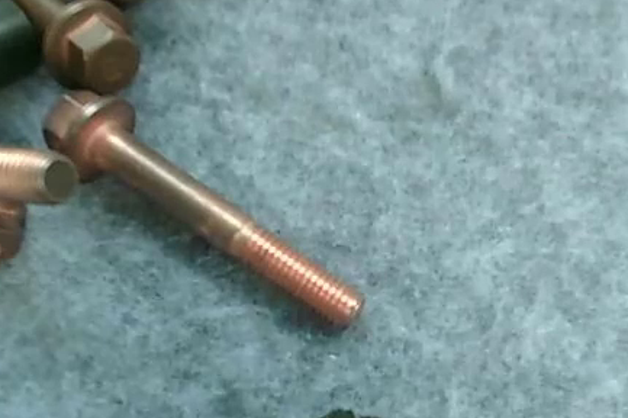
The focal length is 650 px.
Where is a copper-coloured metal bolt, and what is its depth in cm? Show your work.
Location: (89, 126)
Opposite edges: (58, 102), (294, 297)
Apparent size = √((294 − 58)² + (297 − 102)²) = 306 px
True size ≈ 6.1 cm
Depth = focal length × true size / apparent size = 650 × 6.1 / 306 = 13.0 cm
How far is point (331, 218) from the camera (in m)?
0.145
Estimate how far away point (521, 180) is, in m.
0.146
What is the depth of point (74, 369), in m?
0.138
